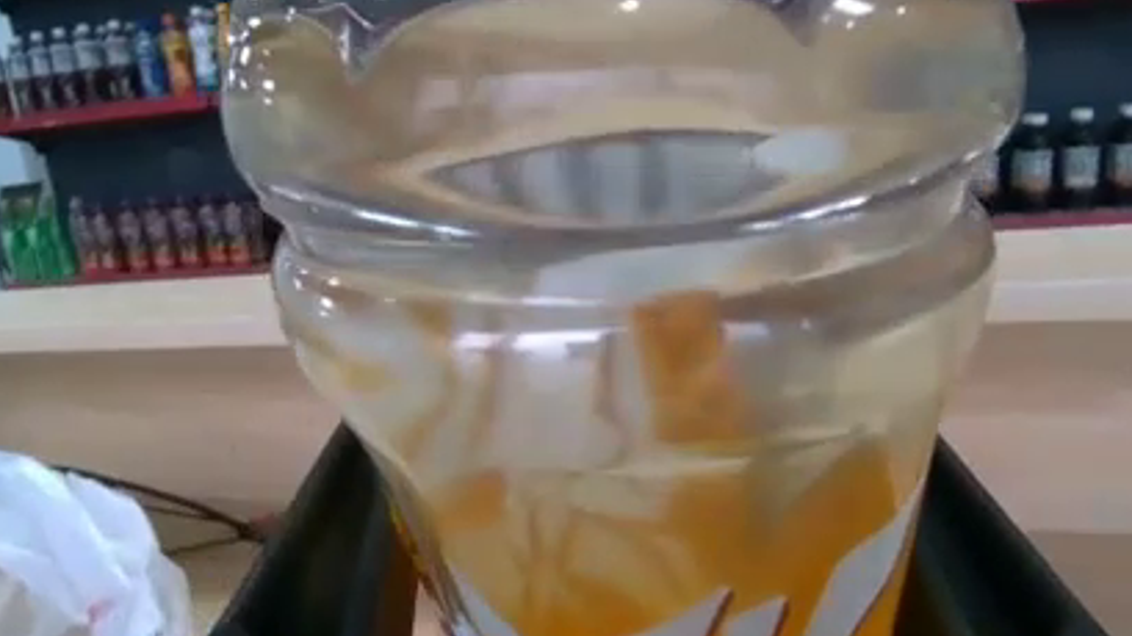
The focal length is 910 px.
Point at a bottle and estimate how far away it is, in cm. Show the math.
Location: (1080, 153)
Endpoints: (1080, 109), (1080, 208)
Apparent size = 208 − 109 = 99 px
Actual size ≈ 18.9 cm
Distance = focal length × actual size ÷ apparent size = 910 × 18.9 ÷ 99 = 173.7 cm
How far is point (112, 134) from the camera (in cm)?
234.6
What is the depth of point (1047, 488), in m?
0.520
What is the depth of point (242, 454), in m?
0.708
